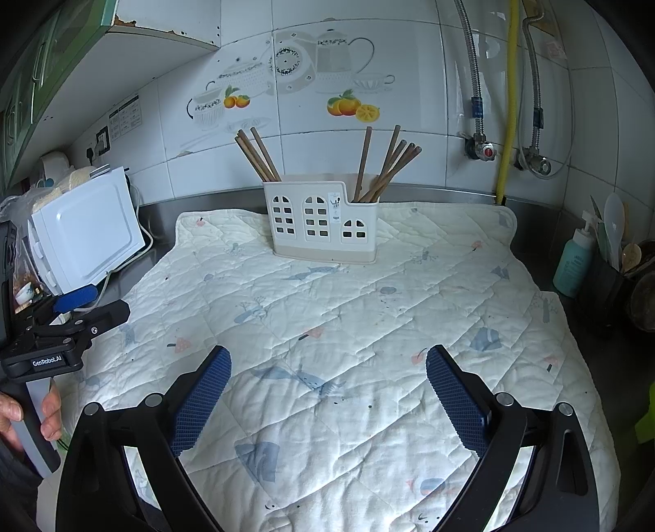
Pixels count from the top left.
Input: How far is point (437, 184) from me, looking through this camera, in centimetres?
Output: Somewhere near 44.3 centimetres.
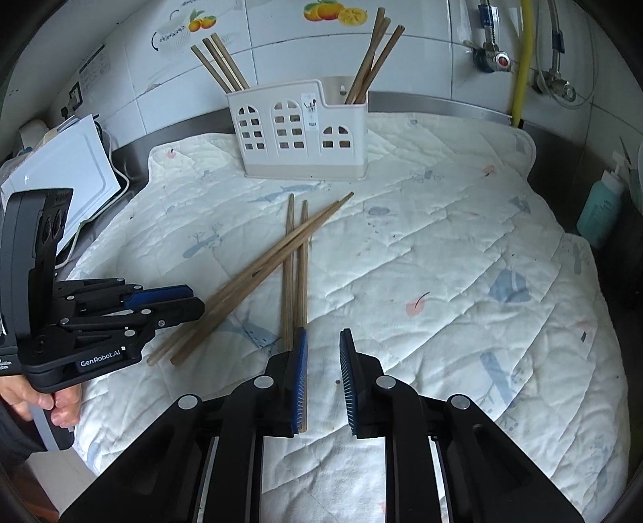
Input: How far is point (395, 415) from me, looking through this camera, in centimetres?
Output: Somewhere near 6.2 centimetres.
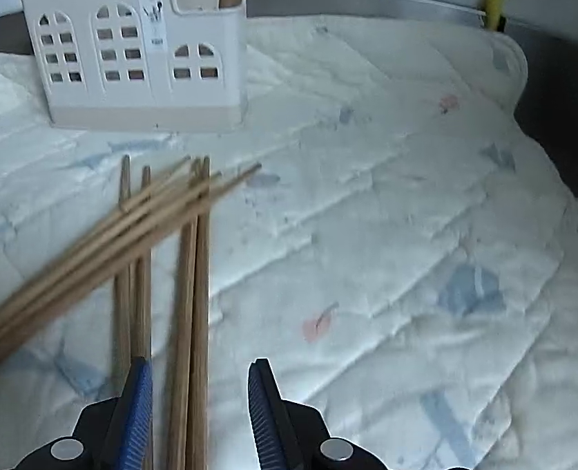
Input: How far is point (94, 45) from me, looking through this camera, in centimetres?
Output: Somewhere near 30.1 centimetres.
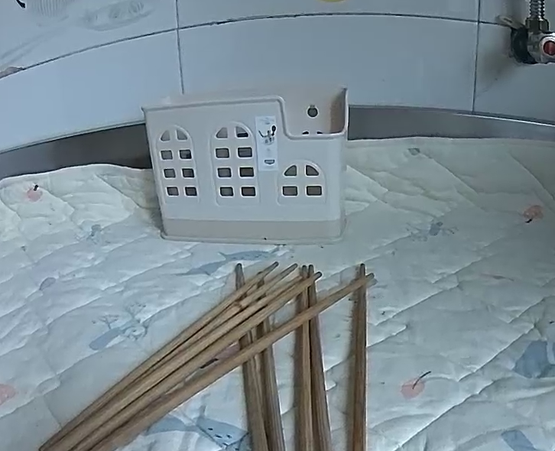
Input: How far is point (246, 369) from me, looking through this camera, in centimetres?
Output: Somewhere near 28.5 centimetres.
